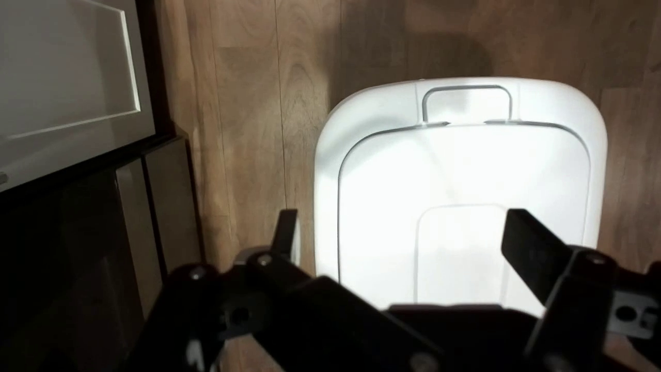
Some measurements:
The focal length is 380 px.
How far does point (103, 25) lie from the point of view of this shot? Give it in cm.
Answer:
63.9
Camera distance of point (98, 21)? Give it in cm.
Answer:
62.6
What depth does the camera see the spot located at (67, 77) at? Give it in cm.
Answer:
54.6
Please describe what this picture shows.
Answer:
The picture shows a view past dark gripper jaws of a white plastic object with rounded corners on a wood-patterned floor, with a pale panelled surface at the upper left.
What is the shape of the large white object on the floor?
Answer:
A rectangle with rounded corners
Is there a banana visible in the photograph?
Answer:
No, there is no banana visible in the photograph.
